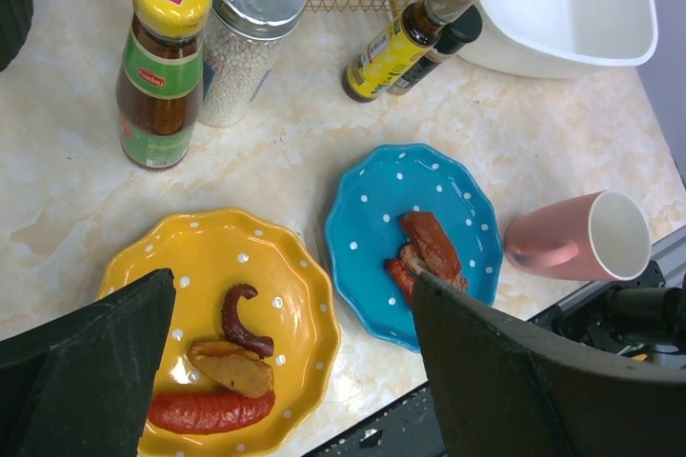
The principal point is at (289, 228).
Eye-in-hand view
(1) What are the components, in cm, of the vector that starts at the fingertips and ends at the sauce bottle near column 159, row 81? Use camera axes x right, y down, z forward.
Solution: (-6.6, -9.4, 5.9)
